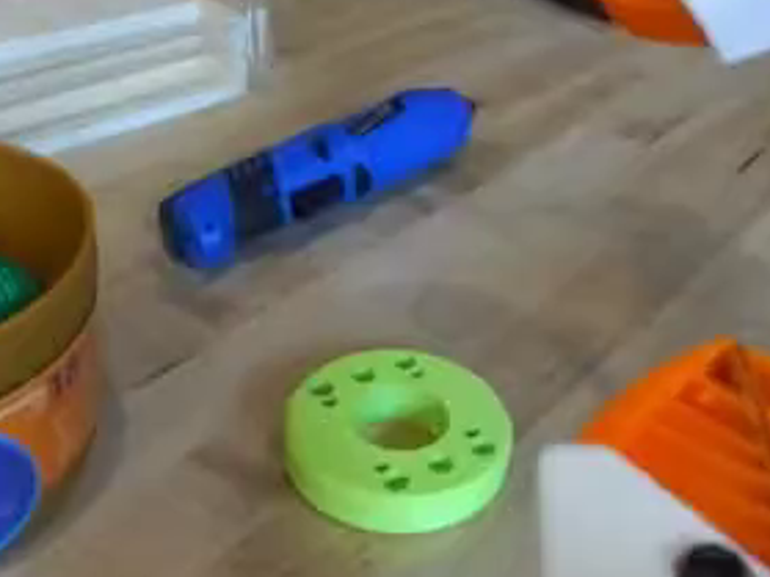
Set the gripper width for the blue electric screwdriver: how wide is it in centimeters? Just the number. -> 4.0
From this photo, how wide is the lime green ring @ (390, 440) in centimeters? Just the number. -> 8.6
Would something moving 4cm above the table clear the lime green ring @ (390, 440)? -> yep
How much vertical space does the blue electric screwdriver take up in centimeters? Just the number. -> 4.6
